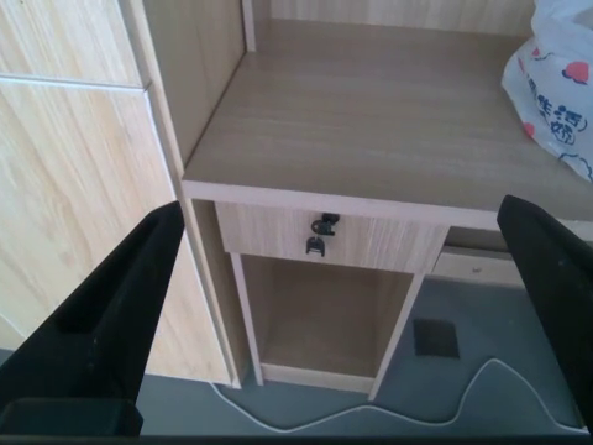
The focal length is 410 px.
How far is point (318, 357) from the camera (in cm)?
85.7
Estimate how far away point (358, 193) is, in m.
0.43
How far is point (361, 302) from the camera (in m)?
0.93
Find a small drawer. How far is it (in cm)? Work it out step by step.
Pixel: (373, 242)
Edges: (220, 226), (437, 250)
Size in pixels = √((437 − 220)² + (250 − 226)²) = 218 px
Actual size ≈ 26.4 cm
Distance = focal length × actual size ÷ size in pixels = 410 × 26.4 ÷ 218 = 49.7 cm
